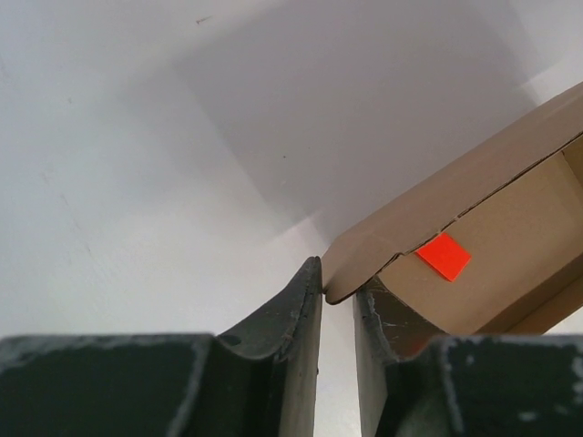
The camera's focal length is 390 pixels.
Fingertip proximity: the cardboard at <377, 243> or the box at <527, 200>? cardboard
